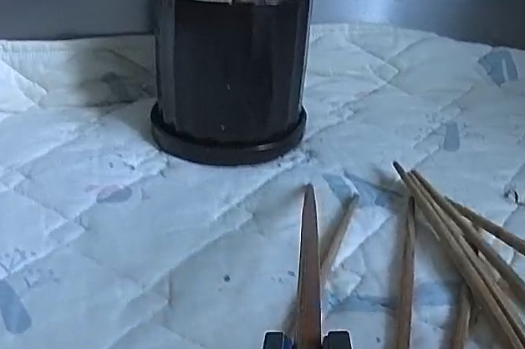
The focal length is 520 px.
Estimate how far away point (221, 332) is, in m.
0.226
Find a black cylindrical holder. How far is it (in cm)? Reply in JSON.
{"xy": [228, 59], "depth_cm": 30.0}
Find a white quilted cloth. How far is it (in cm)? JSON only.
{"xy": [10, 293], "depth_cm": 22.5}
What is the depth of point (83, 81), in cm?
38.5
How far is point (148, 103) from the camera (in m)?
0.395
